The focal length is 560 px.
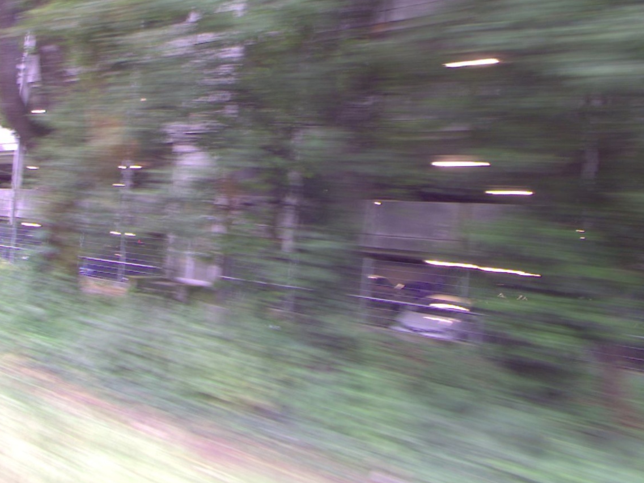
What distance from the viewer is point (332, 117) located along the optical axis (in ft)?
17.7

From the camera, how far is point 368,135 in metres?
5.46

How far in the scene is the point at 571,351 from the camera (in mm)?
4103

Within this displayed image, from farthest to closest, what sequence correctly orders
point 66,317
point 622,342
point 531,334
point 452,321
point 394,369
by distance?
point 452,321
point 394,369
point 66,317
point 531,334
point 622,342

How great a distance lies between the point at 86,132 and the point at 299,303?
265cm

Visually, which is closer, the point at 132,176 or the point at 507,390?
the point at 132,176

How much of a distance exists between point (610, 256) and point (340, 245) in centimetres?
218

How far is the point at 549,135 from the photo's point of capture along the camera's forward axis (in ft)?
14.7

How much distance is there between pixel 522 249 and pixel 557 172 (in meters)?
0.81

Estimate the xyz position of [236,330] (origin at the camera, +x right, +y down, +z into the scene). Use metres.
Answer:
(-0.85, 0.85, 5.51)

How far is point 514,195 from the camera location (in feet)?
16.0

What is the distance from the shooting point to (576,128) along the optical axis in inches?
152

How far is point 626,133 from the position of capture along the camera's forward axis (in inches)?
164

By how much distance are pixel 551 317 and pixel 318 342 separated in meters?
2.08

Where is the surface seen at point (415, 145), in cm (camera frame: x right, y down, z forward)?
(111, -110, 676)

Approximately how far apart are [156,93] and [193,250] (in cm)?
145

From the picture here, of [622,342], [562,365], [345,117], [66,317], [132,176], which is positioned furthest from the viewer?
[66,317]

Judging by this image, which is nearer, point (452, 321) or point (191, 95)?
point (191, 95)

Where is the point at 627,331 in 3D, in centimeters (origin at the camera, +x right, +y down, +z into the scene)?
(214, 61, 398)

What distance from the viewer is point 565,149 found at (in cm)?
384

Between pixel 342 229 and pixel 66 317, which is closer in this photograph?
pixel 342 229

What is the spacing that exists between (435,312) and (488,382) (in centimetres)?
501

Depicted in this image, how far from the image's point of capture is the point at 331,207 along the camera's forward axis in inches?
214
